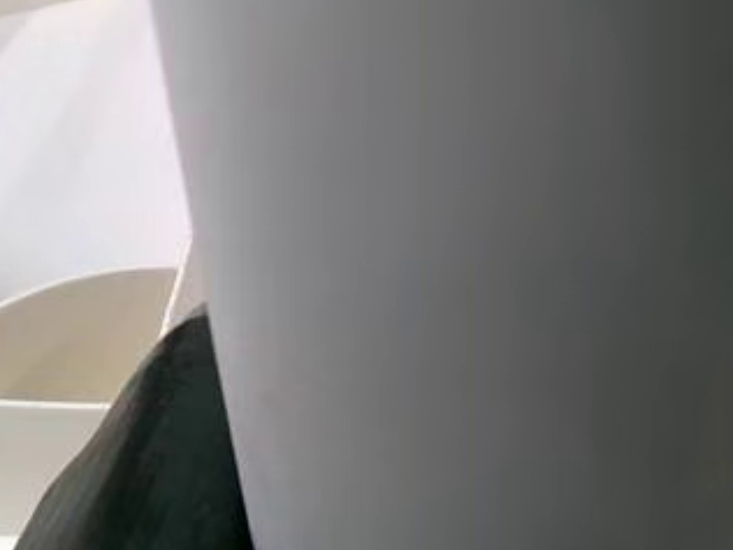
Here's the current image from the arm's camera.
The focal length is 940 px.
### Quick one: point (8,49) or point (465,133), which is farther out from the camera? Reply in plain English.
That would be point (8,49).

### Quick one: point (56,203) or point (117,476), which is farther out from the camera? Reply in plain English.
That would be point (56,203).

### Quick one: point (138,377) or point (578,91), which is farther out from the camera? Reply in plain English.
That would be point (138,377).

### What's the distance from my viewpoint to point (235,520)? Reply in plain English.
Estimated at 6.3 centimetres.

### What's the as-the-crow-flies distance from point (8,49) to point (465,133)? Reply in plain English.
About 32.5 centimetres apart.

